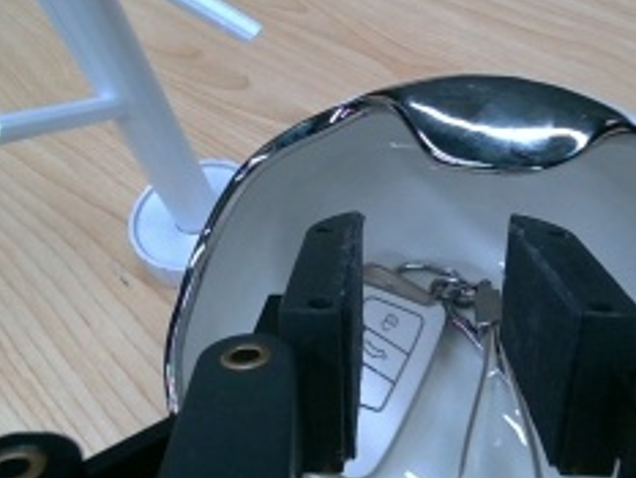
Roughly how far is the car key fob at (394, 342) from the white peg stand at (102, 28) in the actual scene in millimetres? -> 124
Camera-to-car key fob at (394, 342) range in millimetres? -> 177
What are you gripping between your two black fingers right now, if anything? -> Nothing, the gripper is open
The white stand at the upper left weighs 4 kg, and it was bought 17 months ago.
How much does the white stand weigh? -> The white stand weighs 4 kg.
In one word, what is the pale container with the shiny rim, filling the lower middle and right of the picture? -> Bowl
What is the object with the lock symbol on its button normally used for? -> It is normally used to lock and unlock a car remotely.
